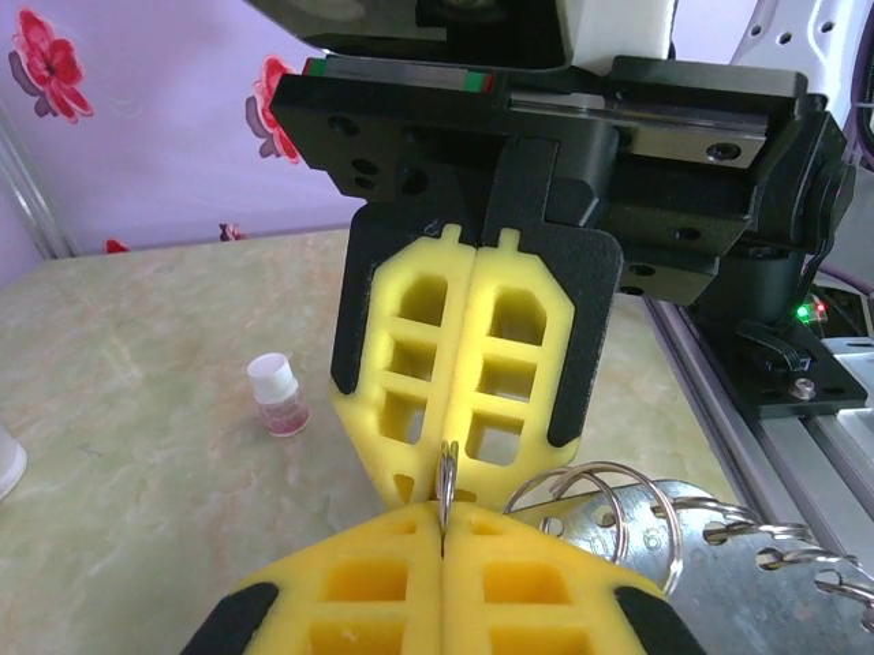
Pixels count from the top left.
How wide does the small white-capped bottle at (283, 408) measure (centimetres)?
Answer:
Best guess: 2.8 cm.
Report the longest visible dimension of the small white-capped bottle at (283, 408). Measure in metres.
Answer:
I'd guess 0.056 m.
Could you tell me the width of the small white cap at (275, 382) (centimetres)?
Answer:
The small white cap at (275, 382): about 2.5 cm.
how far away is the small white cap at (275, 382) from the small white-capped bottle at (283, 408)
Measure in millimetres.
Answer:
I'd say 20 mm.
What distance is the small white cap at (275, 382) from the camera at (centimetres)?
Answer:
It's about 33.3 cm away.
